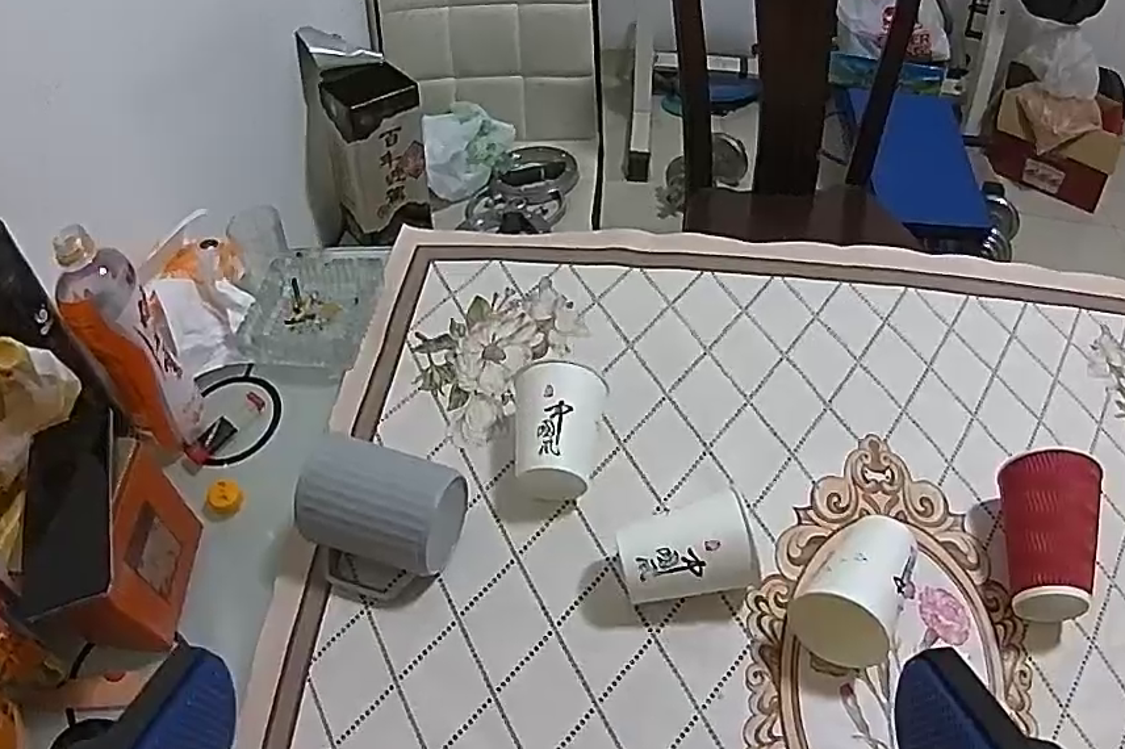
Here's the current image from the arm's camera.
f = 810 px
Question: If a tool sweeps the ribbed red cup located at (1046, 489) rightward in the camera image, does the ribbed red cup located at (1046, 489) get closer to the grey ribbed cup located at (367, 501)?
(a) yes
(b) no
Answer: (b) no

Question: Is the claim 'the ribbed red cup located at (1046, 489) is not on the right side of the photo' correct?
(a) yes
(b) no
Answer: (b) no

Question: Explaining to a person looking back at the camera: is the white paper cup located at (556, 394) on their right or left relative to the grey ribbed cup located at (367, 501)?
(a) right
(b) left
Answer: (b) left

